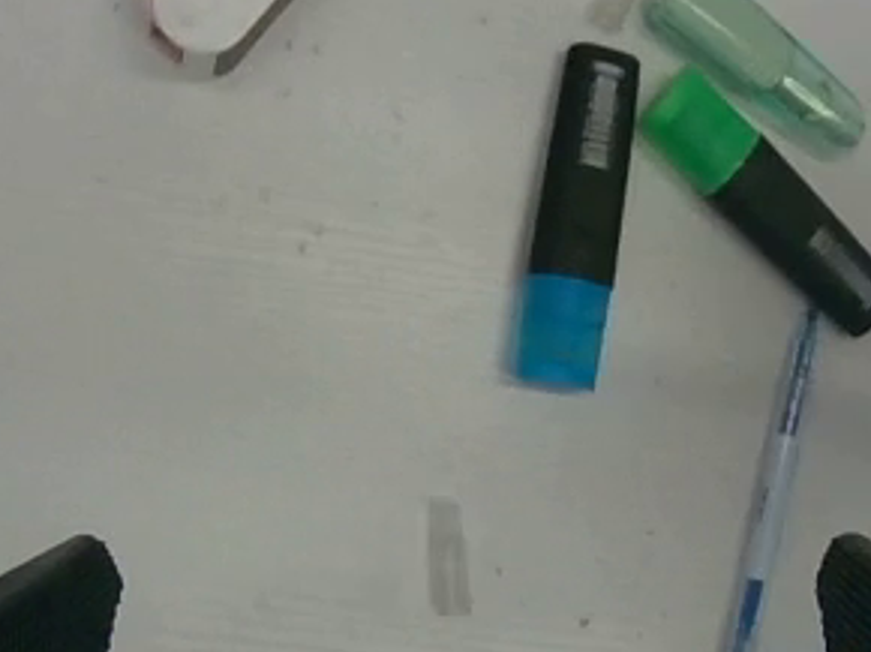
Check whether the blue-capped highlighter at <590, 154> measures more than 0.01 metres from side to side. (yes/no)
yes
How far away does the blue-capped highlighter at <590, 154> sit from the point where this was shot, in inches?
14.0
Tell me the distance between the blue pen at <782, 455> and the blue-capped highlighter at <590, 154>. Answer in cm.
11.8
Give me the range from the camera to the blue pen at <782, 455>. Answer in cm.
38.9
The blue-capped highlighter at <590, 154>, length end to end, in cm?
10.5
